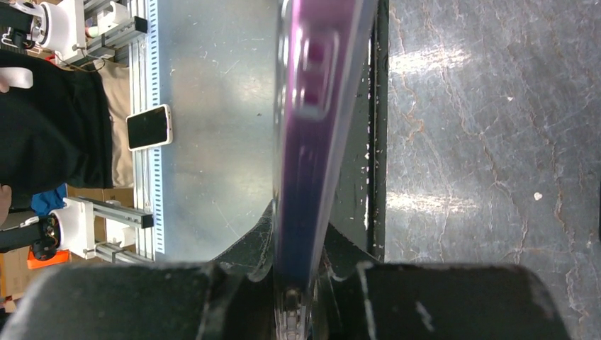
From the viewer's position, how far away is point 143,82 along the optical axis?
0.68 metres

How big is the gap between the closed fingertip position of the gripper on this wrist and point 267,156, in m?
0.34

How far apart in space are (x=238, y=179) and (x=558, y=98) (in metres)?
0.43

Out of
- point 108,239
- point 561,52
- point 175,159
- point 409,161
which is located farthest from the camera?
point 108,239

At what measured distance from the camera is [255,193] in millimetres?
502

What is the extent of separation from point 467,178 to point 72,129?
99.4cm

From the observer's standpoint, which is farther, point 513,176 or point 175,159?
point 175,159

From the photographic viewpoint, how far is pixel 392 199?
375 mm

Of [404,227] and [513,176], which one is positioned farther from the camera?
[404,227]

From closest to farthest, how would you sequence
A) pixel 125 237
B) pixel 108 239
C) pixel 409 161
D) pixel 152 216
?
1. pixel 409 161
2. pixel 152 216
3. pixel 125 237
4. pixel 108 239

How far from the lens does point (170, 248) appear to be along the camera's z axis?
655 millimetres

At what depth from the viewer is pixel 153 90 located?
0.66 metres

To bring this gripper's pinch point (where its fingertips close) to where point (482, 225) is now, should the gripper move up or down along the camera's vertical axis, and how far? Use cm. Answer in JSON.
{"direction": "down", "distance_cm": 4.1}

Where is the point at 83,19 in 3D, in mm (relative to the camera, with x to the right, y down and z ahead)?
(-551, -386, 771)

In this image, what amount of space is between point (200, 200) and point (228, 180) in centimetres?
8.9

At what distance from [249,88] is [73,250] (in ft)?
2.31

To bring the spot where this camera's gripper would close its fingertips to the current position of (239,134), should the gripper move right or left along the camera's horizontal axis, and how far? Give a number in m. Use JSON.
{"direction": "left", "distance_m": 0.098}

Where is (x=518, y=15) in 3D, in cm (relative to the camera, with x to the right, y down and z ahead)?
(21.2, -15.0, 29.2)

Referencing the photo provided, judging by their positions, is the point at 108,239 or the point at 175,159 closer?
the point at 175,159

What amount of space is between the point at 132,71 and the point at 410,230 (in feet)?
2.26

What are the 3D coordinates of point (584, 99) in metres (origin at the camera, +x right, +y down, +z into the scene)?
(0.254, -0.063, 0.269)

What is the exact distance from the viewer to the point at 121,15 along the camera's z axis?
2.303 ft

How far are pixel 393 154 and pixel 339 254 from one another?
0.31 m

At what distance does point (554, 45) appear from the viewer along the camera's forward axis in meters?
0.28

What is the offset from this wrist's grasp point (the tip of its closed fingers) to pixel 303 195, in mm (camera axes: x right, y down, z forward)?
(3, -12, -78)

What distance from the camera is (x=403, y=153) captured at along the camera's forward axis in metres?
0.36

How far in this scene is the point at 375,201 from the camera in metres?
0.39
